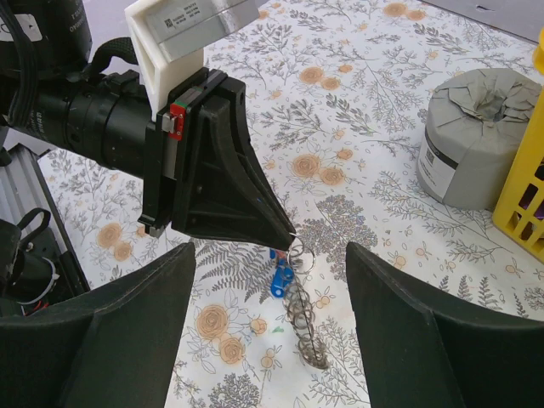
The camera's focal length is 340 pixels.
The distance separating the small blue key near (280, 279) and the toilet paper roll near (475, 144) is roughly 9.4 inches.
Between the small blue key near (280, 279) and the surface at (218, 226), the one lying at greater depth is the small blue key near (280, 279).
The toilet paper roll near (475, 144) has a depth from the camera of 11.9 inches.
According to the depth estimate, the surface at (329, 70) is 21.6 inches from the camera.
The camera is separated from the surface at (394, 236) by 15.4 inches.
